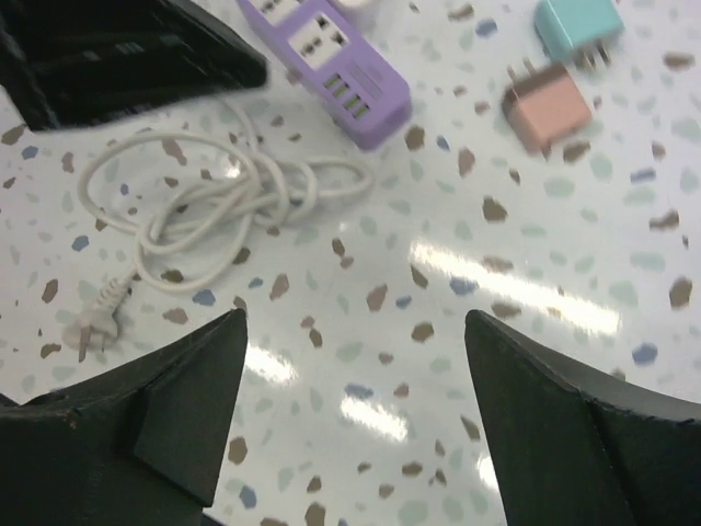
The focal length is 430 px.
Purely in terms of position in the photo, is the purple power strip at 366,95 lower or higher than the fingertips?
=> higher
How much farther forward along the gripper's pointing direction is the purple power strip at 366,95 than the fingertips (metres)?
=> 0.196 metres
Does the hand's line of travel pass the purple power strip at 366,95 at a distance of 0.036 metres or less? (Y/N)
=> Y
